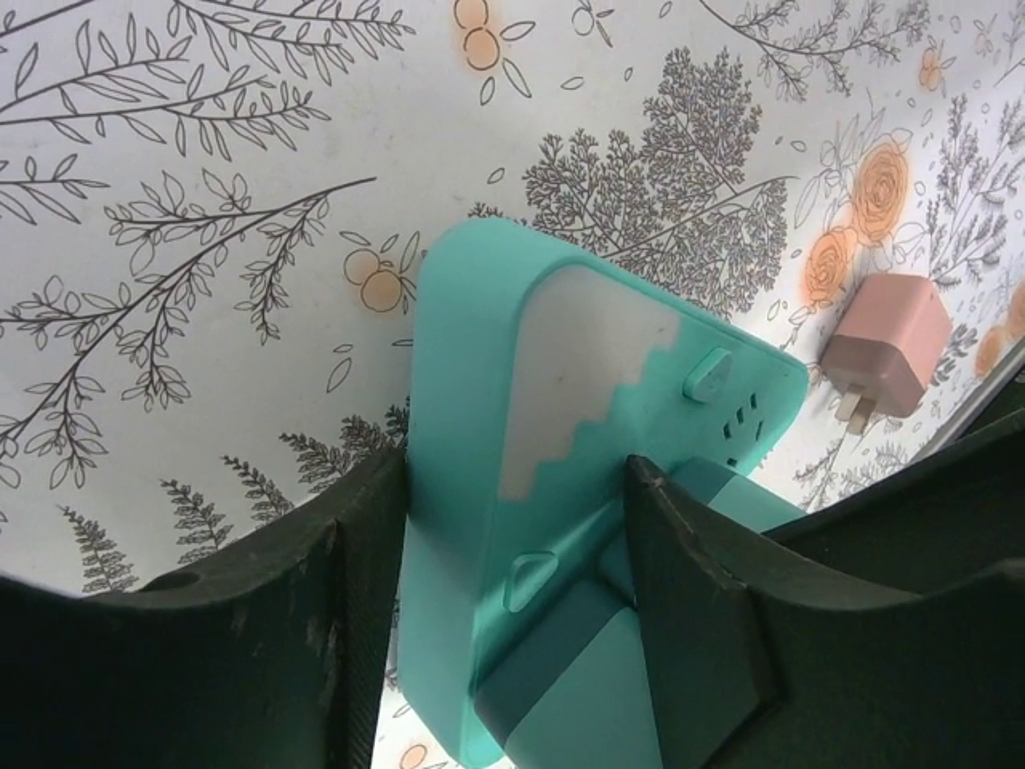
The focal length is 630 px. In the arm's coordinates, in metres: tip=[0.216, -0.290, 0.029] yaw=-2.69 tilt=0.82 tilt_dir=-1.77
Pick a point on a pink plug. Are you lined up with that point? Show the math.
Pink plug: pixel (881, 340)
Spot straight below the gripper: (511, 464)
Offset right in the image ≈ 0.168 m
Offset up in the image ≈ 0.013 m
Image right, in the arm's axes = (cos(yaw), sin(yaw)) = (cos(-2.69), sin(-2.69)) = (-0.900, -0.436)
Image up, in the arm's axes = (-sin(yaw), cos(yaw)) = (0.436, -0.900)
Move = offset right × image right + offset up × image up = 0.168 × (-0.900, -0.436) + 0.013 × (0.436, -0.900) = (-0.146, -0.085) m
Target = tip + move = (0.216, -0.290) + (-0.146, -0.085) = (0.070, -0.375) m
Distance to move = √((-0.146)² + (-0.085)²) = 0.169 m
Lined up (within 0.02 m)? 0.169 ≥ 0.02, so no
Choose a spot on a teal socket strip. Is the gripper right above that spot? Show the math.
Teal socket strip: pixel (561, 369)
Spot straight below the gripper: (511, 464)
Offset right in the image ≈ -0.002 m
Offset up in the image ≈ 0.028 m
Image right, in the arm's axes = (cos(yaw), sin(yaw)) = (cos(-2.69), sin(-2.69)) = (-0.900, -0.436)
Image up, in the arm's axes = (-sin(yaw), cos(yaw)) = (0.436, -0.900)
Move = offset right × image right + offset up × image up = -0.002 × (-0.900, -0.436) + 0.028 × (0.436, -0.900) = (0.014, -0.024) m
Target = tip + move = (0.216, -0.290) + (0.014, -0.024) = (0.230, -0.314) m
Distance to move = √(0.014² + (-0.024)²) = 0.028 m
Lined up (within 0.02 m)? 0.028 ≥ 0.02, so no
